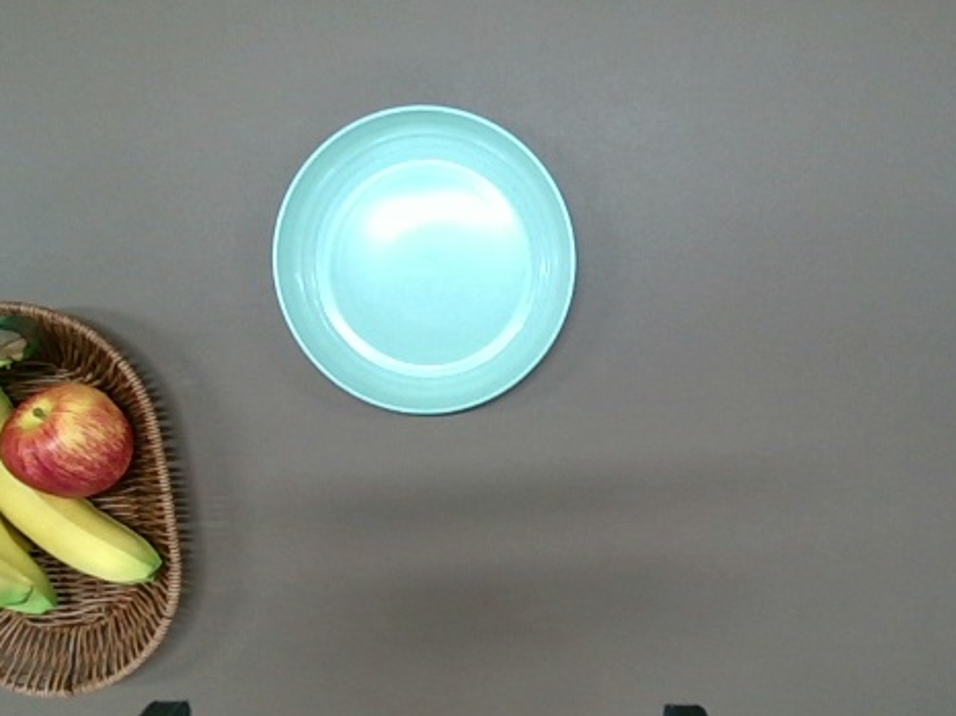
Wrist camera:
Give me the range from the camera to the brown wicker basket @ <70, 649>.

57.5 cm.

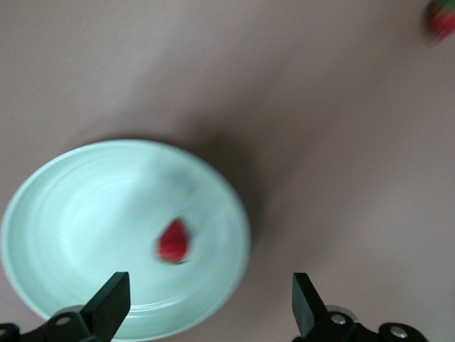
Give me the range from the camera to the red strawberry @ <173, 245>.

24.0 cm.

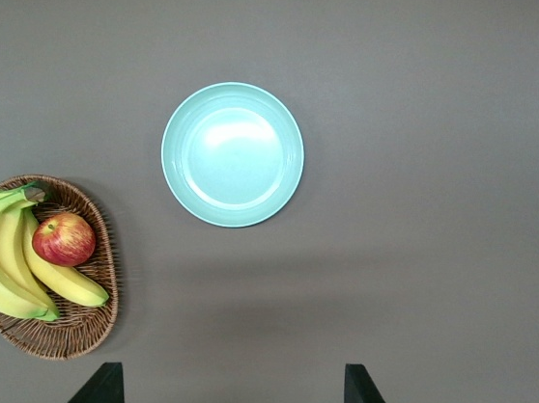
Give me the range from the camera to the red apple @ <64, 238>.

49.2 cm.

